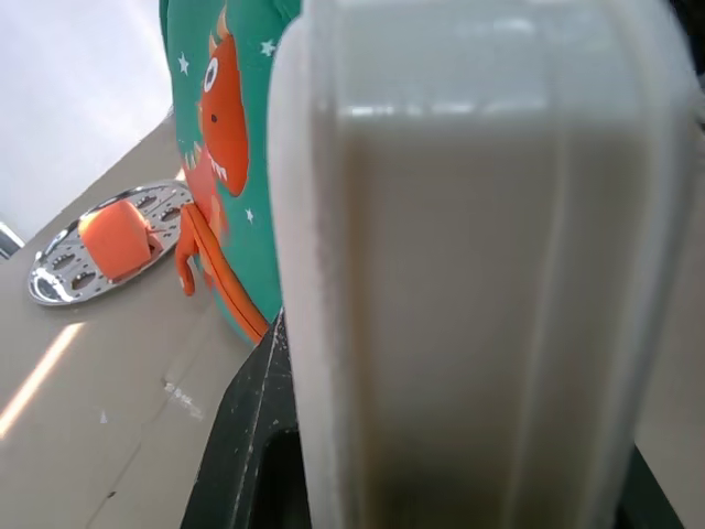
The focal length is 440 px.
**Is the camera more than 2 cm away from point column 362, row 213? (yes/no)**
Yes.

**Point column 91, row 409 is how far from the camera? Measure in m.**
0.375 m.

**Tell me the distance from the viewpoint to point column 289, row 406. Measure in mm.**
64 mm.

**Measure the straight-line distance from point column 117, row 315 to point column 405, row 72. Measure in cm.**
47.7 cm.

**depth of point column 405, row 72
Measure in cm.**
5.2 cm.

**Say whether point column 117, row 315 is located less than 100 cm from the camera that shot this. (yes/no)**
Yes.

